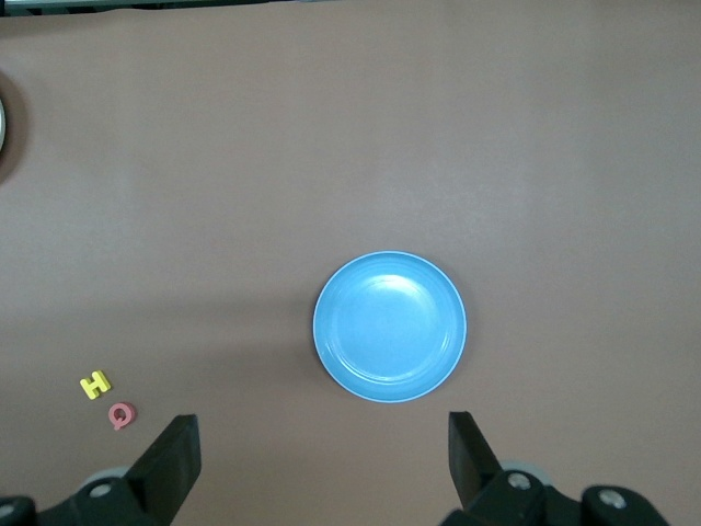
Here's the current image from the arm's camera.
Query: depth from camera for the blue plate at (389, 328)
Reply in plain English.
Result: I'd estimate 56.7 centimetres.
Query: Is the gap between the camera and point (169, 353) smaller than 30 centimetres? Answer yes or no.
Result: No.
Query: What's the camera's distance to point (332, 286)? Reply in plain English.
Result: It's 55.5 centimetres away.
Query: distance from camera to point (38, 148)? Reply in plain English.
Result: The depth is 58.6 centimetres.
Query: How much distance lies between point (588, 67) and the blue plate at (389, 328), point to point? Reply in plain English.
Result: I get 42.7 centimetres.
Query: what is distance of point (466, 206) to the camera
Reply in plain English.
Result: Roughly 55.9 centimetres from the viewpoint.
